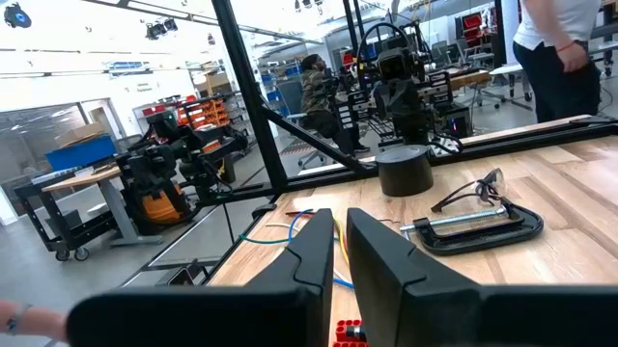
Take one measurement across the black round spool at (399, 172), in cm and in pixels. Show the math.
Real size ≈ 9.7 cm
Edge pixels: (380, 176), (430, 166)
Apparent size = √((430 - 380)² + (176 - 166)²) = 51 px
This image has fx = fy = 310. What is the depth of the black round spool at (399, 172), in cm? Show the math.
Distance from the camera = focal length · real size / apparent size = 310 · 9.7 / 51 = 59.0 cm
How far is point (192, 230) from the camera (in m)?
3.08
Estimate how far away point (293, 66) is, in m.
5.26
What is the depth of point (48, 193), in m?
3.12
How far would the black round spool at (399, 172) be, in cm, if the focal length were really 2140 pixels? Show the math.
Distance from the camera = focal length · real size / apparent size = 2140 · 9.7 / 51 = 407.0 cm
